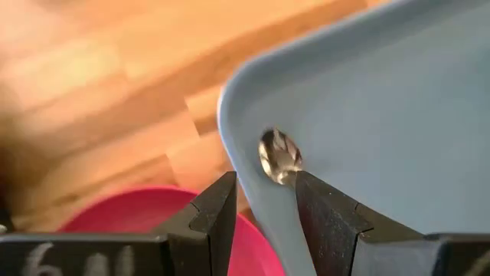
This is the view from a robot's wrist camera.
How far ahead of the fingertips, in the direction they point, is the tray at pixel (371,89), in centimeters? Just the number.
18.5
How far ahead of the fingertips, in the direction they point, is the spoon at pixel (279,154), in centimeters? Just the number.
13.4
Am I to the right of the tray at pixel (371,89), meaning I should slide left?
No
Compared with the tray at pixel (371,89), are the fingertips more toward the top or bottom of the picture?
Bottom
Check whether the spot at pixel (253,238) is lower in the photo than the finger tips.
Yes
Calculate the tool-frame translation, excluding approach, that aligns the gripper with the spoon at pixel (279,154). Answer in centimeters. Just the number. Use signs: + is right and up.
2.3, -4.3
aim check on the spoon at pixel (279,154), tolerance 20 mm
No
